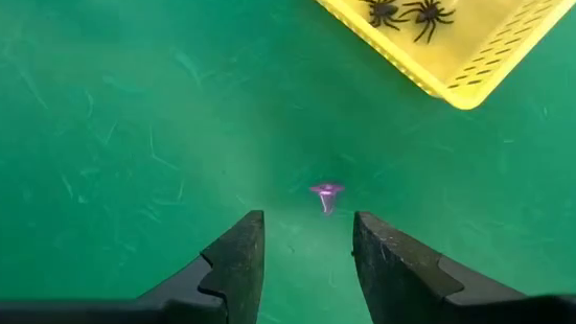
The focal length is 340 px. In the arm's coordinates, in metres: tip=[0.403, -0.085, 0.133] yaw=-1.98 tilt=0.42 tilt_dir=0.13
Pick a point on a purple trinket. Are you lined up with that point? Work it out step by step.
Purple trinket: pixel (325, 193)
Spot straight below the gripper: (344, 199)
Offset right in the image ≈ -0.014 m
Offset up in the image ≈ 0.004 m
Image right, in the arm's axes = (cos(yaw), sin(yaw)) = (cos(-1.98), sin(-1.98)) = (-0.398, -0.917)
Image up, in the arm's axes = (-sin(yaw), cos(yaw)) = (0.917, -0.398)
Move = offset right × image right + offset up × image up = -0.014 × (-0.398, -0.917) + 0.004 × (0.917, -0.398) = (0.009, 0.011) m
New position = tip + move = (0.403, -0.085) + (0.009, 0.011) = (0.412, -0.074) m
Distance to move = √(0.009² + 0.011²) = 0.014 m
Lined up (within 0.02 m)? 0.014 < 0.02, so yes
